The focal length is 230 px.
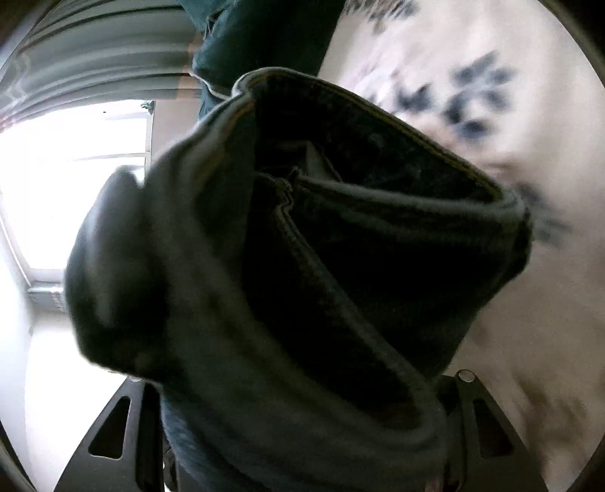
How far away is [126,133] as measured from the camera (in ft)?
3.376

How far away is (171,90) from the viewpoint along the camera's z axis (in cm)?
85.2

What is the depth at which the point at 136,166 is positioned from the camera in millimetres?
1226

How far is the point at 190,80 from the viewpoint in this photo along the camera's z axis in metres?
0.816

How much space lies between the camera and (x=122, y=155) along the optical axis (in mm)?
1117

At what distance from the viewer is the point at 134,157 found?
45.88 inches
